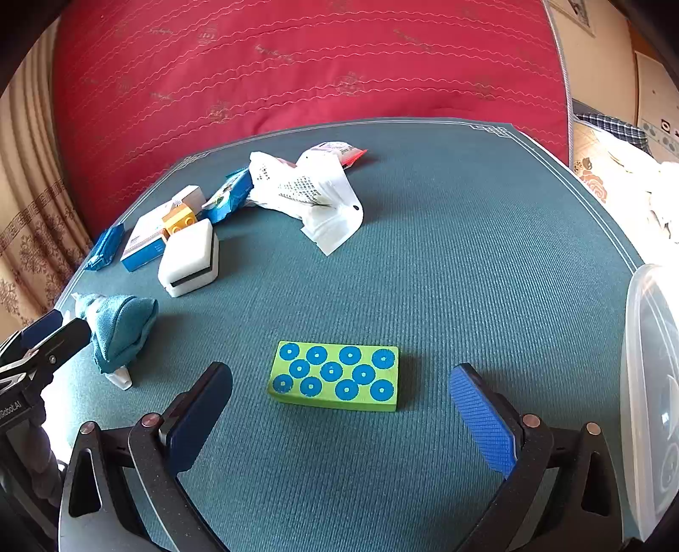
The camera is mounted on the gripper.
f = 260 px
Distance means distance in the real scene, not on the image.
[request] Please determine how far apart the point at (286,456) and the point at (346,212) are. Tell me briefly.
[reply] Approximately 180 mm.
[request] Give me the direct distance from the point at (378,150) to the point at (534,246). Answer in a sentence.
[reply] That's roughly 240 mm.
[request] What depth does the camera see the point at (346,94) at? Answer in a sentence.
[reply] That's 465 mm.
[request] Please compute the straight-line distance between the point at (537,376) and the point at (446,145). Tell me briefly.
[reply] roughly 338 mm
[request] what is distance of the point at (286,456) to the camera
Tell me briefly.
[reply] 105 mm, roughly.
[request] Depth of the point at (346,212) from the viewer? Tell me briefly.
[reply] Depth: 209 mm.
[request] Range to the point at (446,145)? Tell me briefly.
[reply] Maybe 320 mm.
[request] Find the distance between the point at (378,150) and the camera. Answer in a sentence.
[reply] It's roughly 321 mm from the lens.
